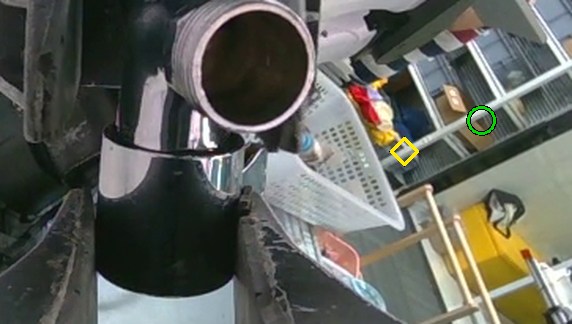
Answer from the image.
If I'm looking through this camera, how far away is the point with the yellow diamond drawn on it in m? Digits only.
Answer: 4.21
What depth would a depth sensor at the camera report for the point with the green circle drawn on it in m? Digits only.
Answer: 4.23
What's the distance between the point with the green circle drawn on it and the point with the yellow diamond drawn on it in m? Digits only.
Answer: 0.49
